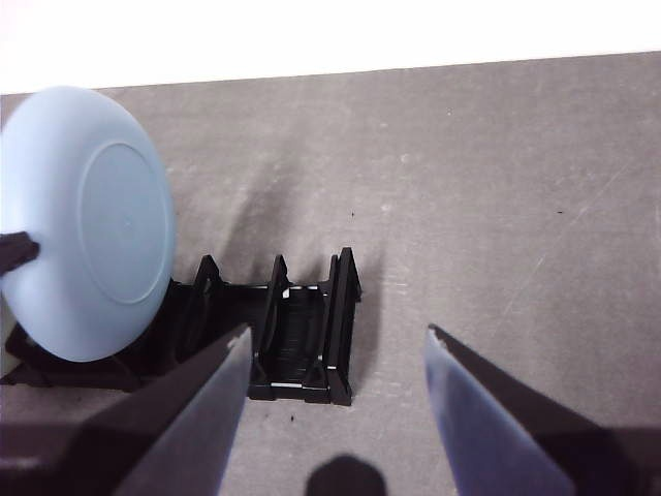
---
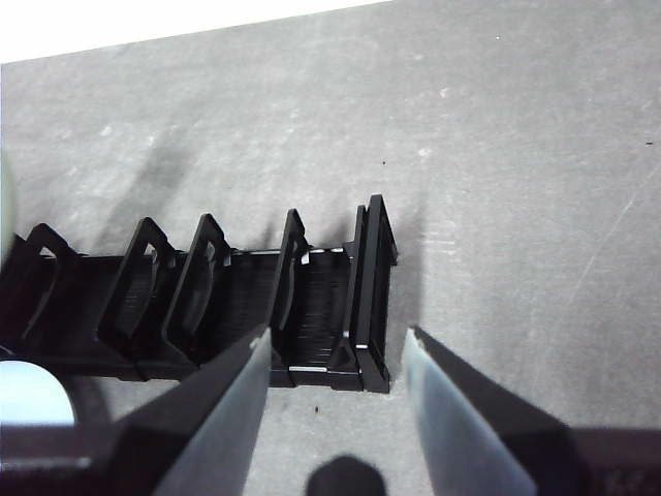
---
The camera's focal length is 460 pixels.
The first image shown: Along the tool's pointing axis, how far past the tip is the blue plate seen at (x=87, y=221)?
Roughly 189 millimetres.
